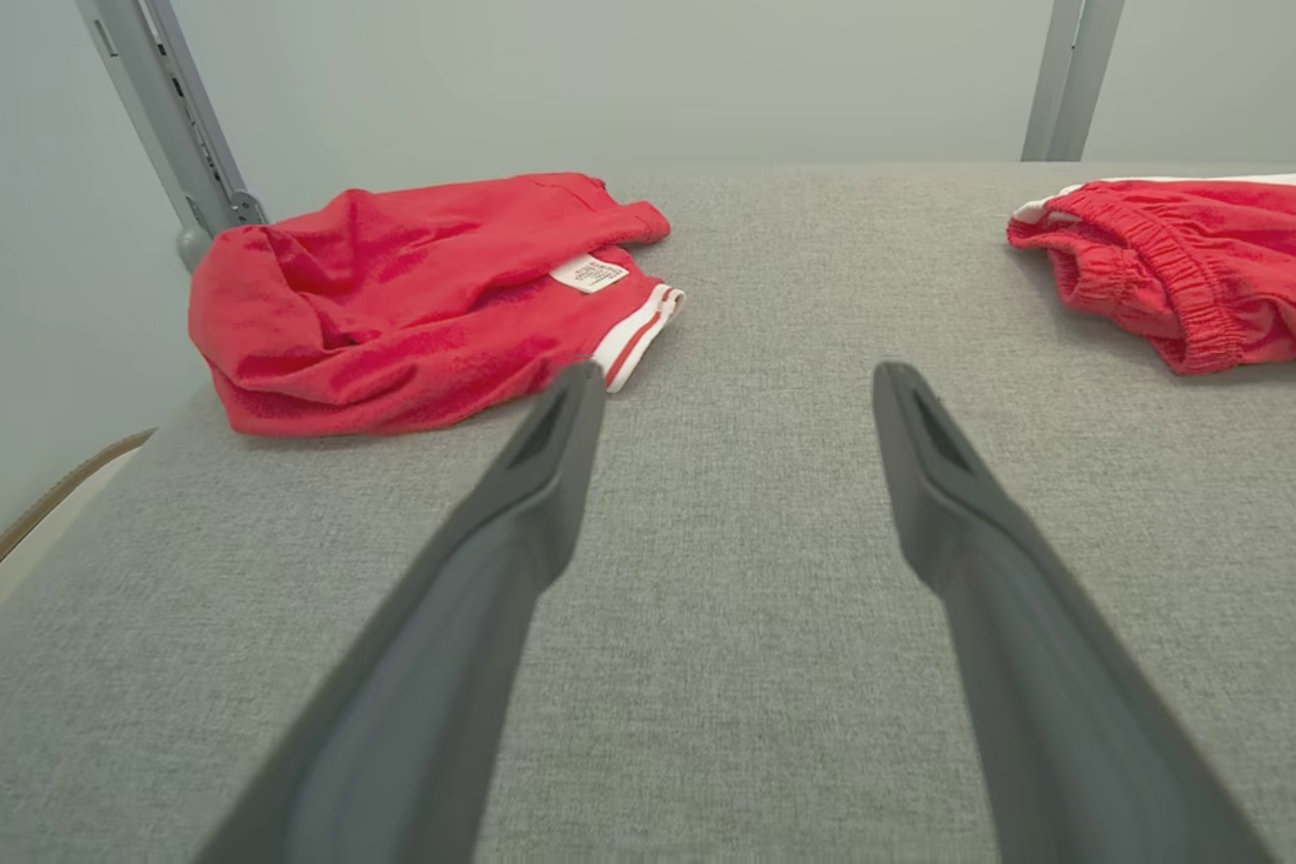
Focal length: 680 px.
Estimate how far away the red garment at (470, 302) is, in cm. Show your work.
Physical size ≈ 19.4 cm
Edges: (191, 324), (668, 288)
Apparent size = √((668 - 191)² + (324 - 288)²) = 478 px
Depth = focal length · physical size / apparent size = 680 · 19.4 / 478 = 27.6 cm
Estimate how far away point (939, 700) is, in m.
0.187
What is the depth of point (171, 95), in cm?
70.8
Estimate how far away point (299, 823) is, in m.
0.049
